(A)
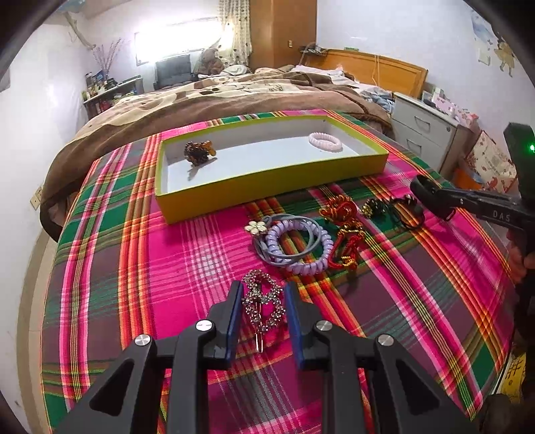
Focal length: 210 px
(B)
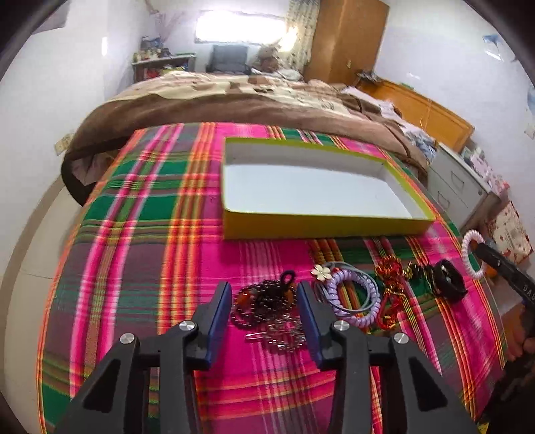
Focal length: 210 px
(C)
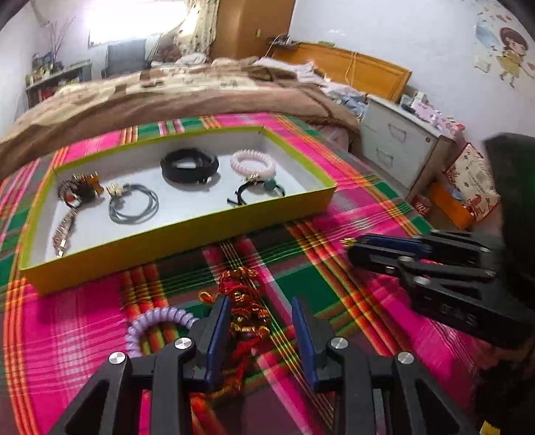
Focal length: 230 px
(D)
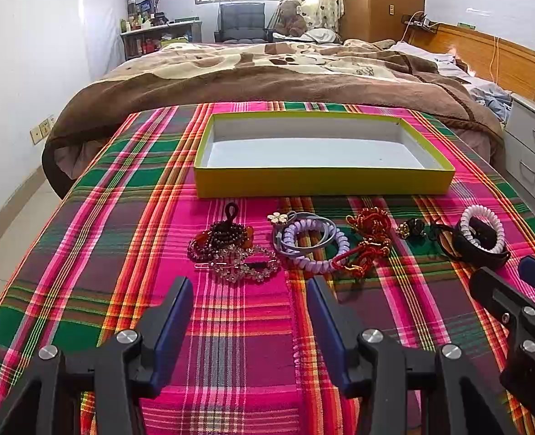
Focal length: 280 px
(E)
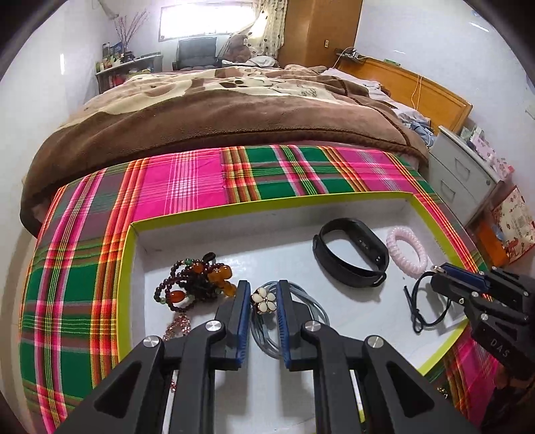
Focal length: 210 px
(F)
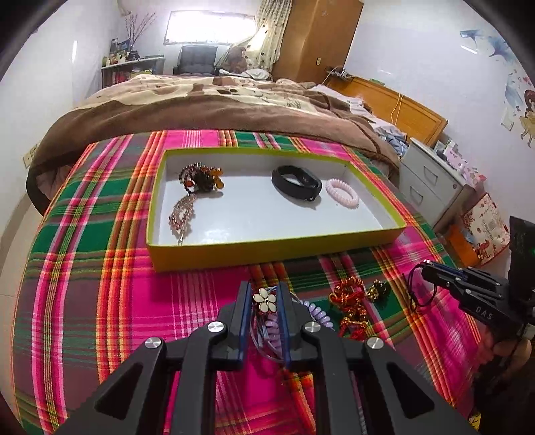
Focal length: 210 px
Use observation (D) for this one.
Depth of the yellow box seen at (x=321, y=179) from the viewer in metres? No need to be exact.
0.26 m
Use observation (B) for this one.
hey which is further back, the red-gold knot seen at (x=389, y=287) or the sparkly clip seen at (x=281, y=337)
the red-gold knot
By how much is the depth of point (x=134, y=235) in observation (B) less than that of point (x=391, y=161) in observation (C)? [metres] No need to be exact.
0.76 m
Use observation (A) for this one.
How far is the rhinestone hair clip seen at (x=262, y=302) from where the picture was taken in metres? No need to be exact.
0.13 m
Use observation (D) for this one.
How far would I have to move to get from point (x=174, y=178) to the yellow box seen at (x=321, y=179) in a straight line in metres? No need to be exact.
0.16 m
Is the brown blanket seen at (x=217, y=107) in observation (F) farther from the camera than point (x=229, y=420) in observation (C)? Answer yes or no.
yes
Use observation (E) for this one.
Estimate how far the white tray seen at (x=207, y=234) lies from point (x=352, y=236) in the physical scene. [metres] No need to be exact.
0.12 m
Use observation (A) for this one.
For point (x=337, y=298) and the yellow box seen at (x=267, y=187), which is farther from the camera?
the yellow box seen at (x=267, y=187)
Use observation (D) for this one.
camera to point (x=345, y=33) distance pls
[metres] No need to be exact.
2.31 m
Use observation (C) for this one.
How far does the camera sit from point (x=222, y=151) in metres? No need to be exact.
0.28 m
